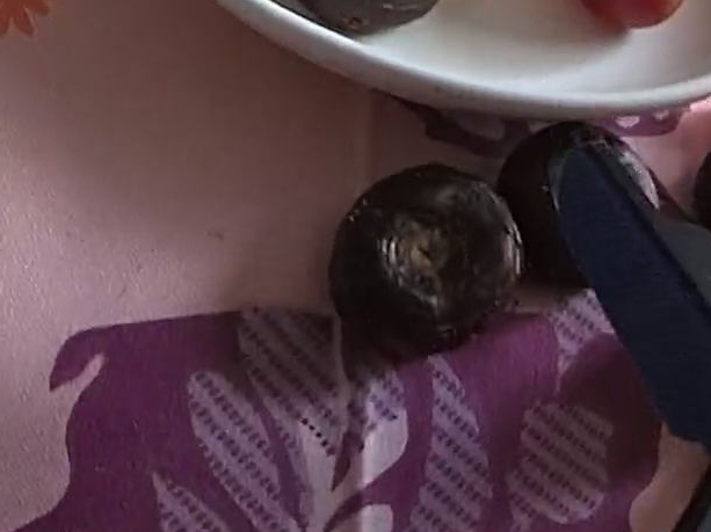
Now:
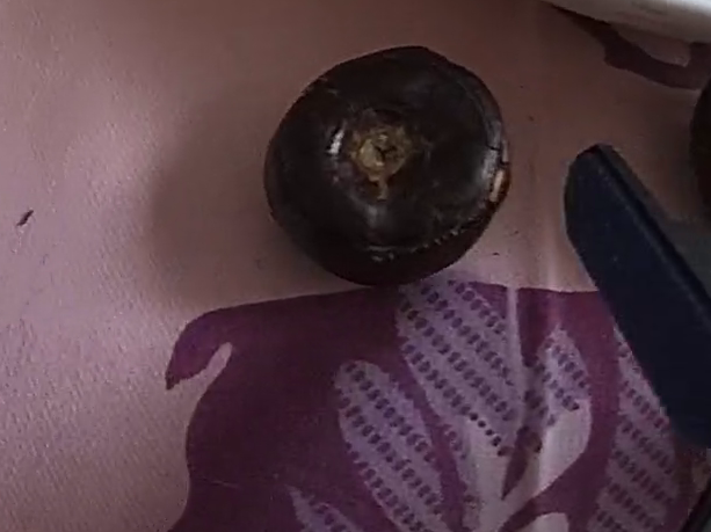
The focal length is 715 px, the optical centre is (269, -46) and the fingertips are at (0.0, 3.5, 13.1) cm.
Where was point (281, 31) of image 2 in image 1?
[150, 110]
